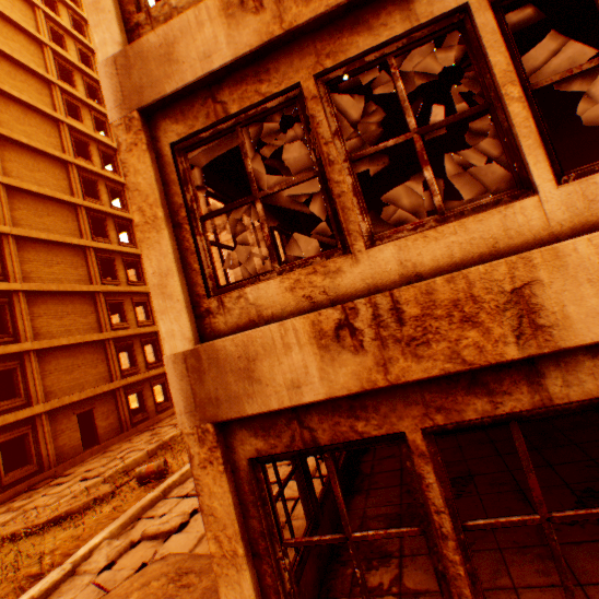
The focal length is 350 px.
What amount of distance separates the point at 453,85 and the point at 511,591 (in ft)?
19.6

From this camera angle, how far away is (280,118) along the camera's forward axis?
448 centimetres

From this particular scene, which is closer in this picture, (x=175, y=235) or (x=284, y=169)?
(x=175, y=235)

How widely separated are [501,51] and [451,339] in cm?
215

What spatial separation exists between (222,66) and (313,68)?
818mm

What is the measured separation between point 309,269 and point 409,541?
3918 millimetres

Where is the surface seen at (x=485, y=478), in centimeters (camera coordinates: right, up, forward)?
(283, -271, 550)

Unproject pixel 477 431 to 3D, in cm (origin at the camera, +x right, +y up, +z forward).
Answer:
(354, -262, 718)

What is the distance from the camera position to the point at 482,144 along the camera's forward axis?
24.5 ft

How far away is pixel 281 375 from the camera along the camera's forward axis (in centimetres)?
290

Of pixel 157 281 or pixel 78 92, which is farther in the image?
pixel 78 92

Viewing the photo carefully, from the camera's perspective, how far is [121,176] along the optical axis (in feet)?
91.0

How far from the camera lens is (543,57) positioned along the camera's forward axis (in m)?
4.77

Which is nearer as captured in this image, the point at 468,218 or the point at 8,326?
the point at 468,218

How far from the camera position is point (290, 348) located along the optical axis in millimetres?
2873

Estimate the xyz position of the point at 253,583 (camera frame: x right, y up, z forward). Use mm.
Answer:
(-390, -2357, 3029)

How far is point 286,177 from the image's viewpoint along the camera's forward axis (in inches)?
251

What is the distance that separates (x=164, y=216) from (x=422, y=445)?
2930 millimetres

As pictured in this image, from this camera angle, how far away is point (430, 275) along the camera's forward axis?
268 centimetres

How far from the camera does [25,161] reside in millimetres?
20086

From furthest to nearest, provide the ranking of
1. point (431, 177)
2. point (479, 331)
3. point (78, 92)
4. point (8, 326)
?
1. point (78, 92)
2. point (8, 326)
3. point (431, 177)
4. point (479, 331)

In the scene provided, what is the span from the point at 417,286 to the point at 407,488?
459cm

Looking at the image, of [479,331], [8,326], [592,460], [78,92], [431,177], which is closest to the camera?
[479,331]
